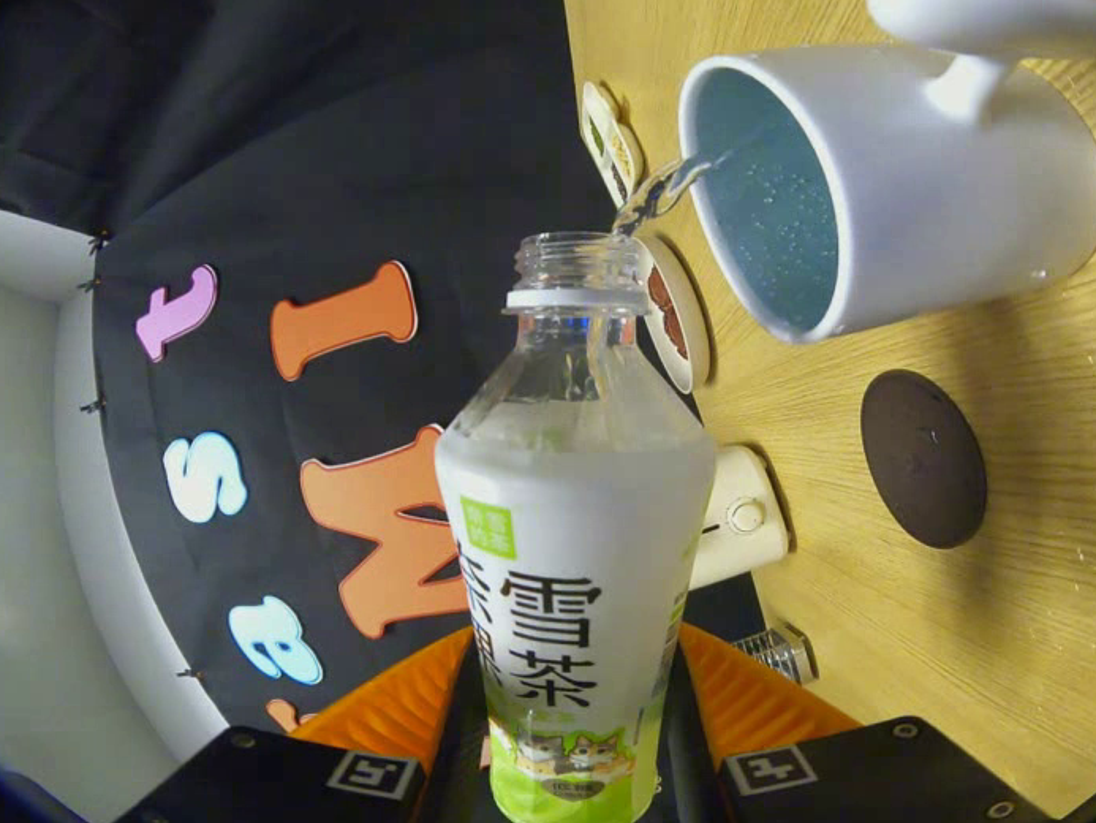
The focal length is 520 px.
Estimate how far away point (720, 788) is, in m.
0.063
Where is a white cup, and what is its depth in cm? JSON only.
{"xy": [910, 201], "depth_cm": 6.5}
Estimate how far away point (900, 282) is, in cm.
7.7
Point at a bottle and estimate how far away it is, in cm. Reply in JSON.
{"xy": [579, 450], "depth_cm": 8.8}
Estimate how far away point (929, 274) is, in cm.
7.6
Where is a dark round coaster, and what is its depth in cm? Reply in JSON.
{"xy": [922, 455], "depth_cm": 19.4}
